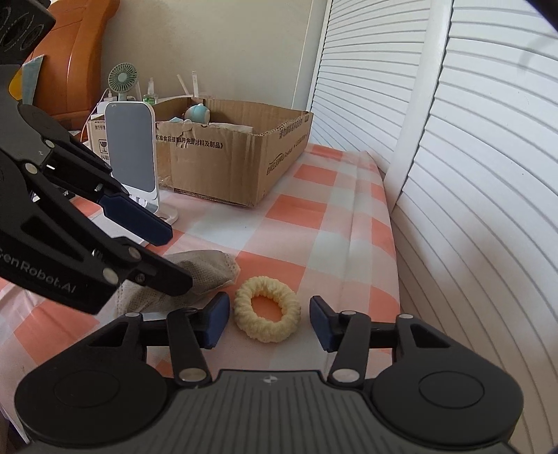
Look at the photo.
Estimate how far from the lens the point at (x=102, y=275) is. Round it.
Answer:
8 centimetres
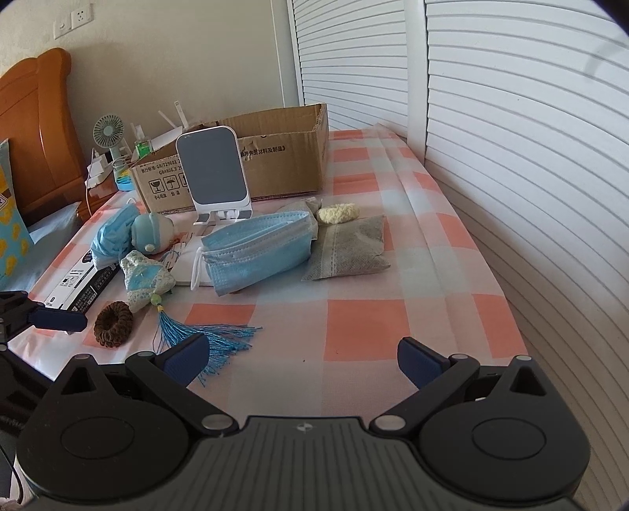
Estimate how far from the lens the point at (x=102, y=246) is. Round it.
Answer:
25 centimetres
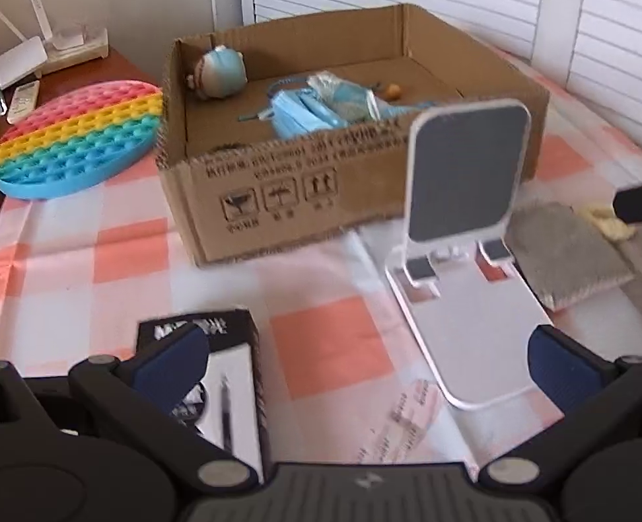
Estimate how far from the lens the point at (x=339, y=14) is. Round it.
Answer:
45 centimetres
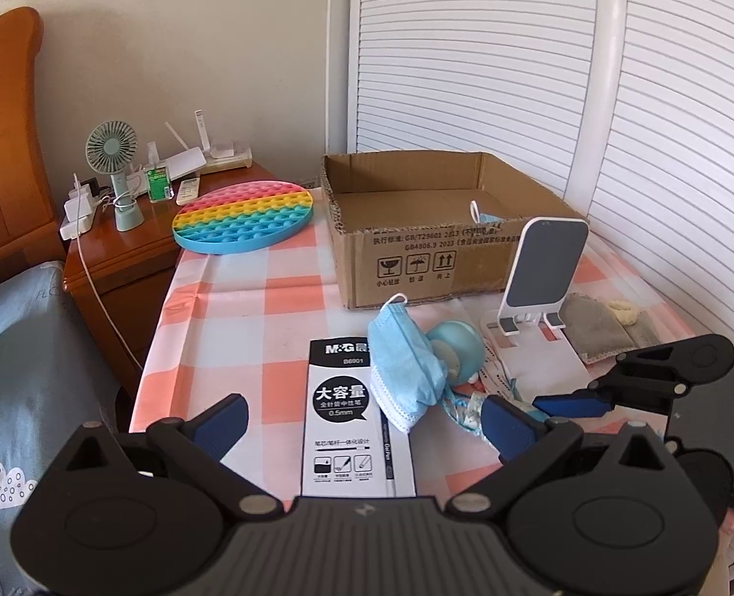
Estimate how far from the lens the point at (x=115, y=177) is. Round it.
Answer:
52 centimetres
